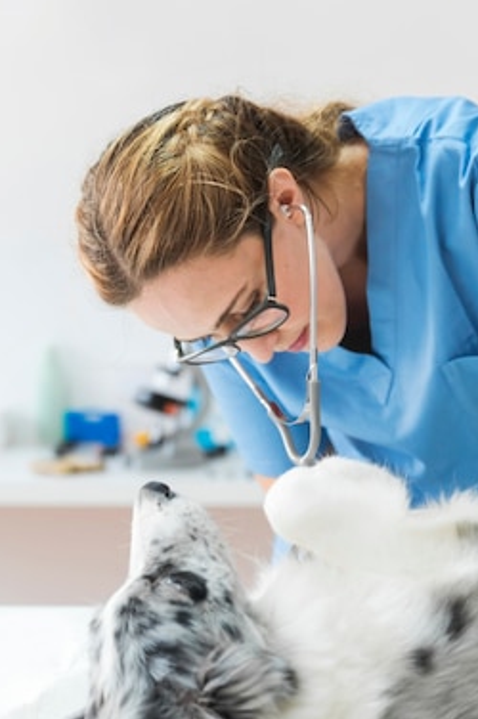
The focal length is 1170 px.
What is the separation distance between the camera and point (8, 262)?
11.2 feet

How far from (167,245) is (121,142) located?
6.8 inches

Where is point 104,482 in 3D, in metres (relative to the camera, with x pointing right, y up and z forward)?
(-0.33, -0.30, 2.89)

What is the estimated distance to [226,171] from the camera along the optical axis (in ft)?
4.83

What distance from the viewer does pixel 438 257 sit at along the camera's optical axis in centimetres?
168

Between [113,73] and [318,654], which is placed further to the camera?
[113,73]

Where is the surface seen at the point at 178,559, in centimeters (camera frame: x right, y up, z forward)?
(-6, -21, 122)

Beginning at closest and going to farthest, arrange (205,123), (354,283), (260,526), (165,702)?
(165,702)
(205,123)
(354,283)
(260,526)

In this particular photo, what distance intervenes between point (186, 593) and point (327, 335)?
62cm

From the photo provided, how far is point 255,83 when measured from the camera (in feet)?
10.7

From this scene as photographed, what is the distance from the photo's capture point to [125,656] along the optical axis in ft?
3.60

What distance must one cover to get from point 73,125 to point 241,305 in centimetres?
196

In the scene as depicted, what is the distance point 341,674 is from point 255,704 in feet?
0.31

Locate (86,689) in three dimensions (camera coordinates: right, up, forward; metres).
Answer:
(-0.16, -0.35, 1.26)

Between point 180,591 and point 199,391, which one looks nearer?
point 180,591

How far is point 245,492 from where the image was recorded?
285cm

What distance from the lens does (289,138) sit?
1.62 metres

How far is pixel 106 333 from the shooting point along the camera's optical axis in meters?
3.38

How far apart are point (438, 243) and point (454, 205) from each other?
62mm

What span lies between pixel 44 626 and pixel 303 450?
0.50 m

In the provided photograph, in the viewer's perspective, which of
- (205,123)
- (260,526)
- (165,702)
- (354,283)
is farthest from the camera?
(260,526)

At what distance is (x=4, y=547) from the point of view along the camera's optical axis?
3.36 m

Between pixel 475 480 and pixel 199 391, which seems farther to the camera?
pixel 199 391
